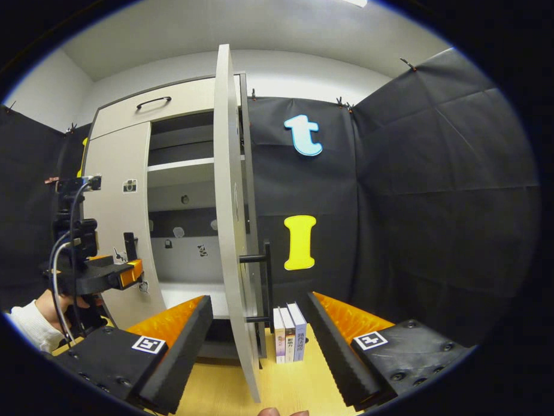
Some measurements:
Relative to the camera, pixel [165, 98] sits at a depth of 37 cm.
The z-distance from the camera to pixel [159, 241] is 65 cm.
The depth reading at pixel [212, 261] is 69 cm.
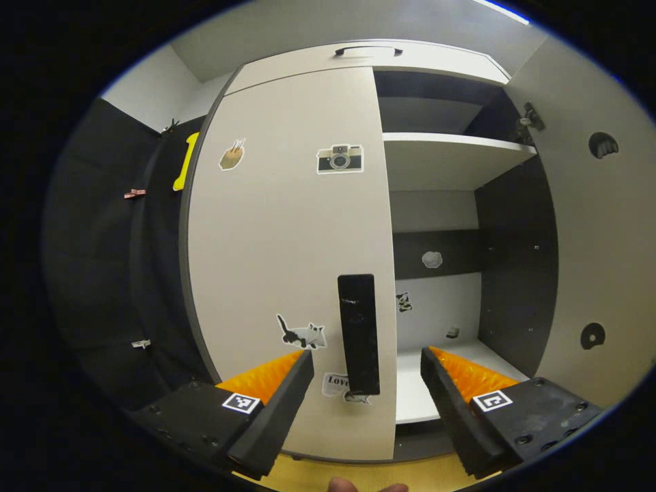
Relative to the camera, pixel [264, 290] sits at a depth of 23 cm.
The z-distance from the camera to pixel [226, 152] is 25 cm.
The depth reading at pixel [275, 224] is 23 cm.
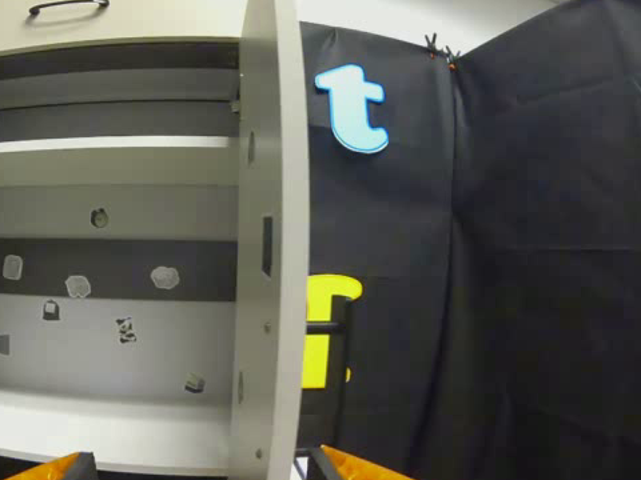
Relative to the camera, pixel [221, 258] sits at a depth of 75 cm.
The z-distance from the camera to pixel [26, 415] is 51 cm.
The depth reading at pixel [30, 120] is 62 cm.
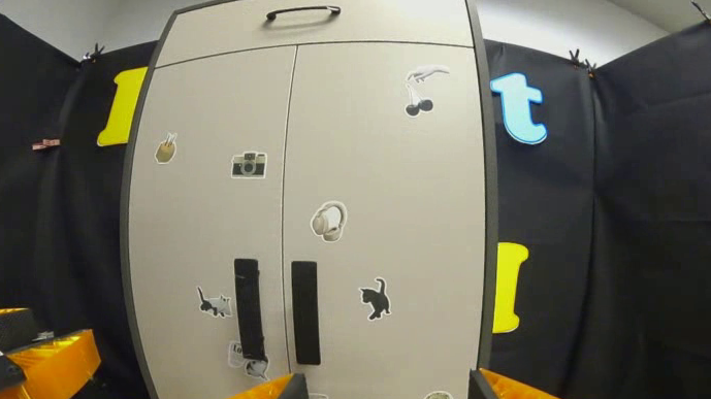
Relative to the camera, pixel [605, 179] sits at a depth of 75 cm.
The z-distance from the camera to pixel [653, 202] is 56 cm.
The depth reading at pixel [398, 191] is 39 cm.
